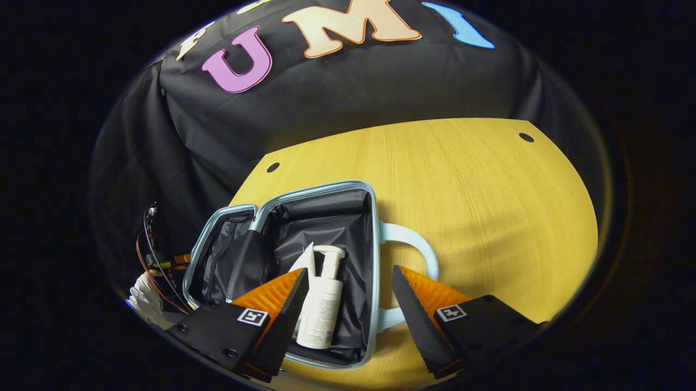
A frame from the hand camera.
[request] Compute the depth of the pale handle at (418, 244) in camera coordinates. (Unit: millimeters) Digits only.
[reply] 188
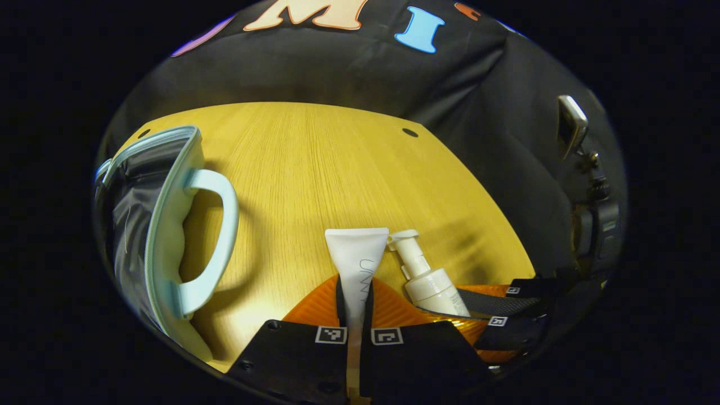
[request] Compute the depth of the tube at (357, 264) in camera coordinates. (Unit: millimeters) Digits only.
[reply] 130
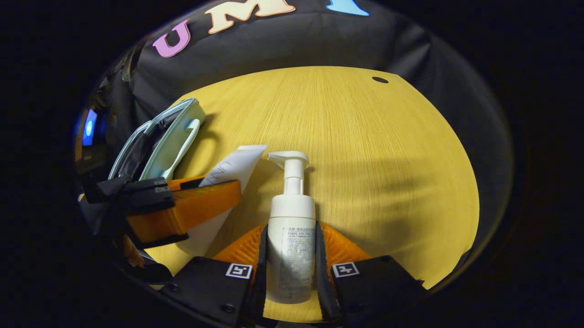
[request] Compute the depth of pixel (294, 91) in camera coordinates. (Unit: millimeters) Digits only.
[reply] 313
